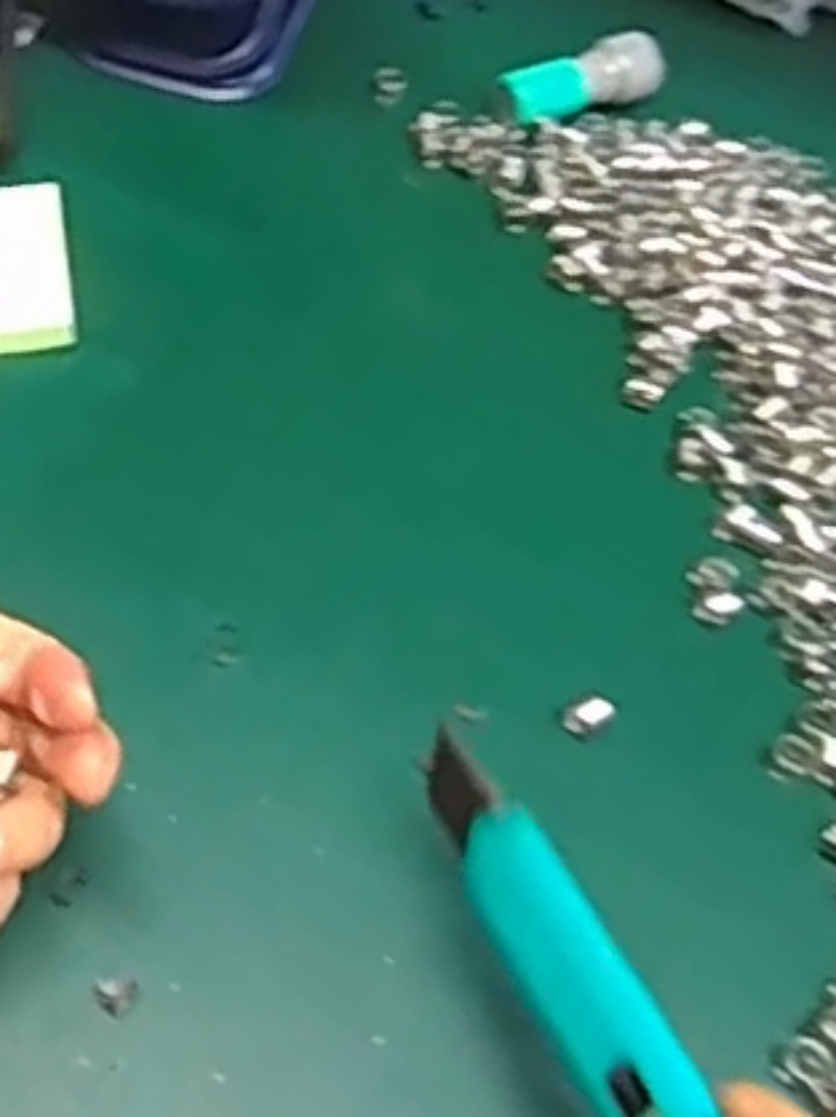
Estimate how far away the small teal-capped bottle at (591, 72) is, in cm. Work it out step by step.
Opposite edges: (509, 110), (663, 55)
True span ≈ 6.1 cm
Span in the image = √((663 − 509)² + (110 − 55)²) = 164 px
Focal length ≈ 1570 px
Distance = focal length × true span ÷ span in the image = 1570 × 6.1 ÷ 164 = 58.4 cm
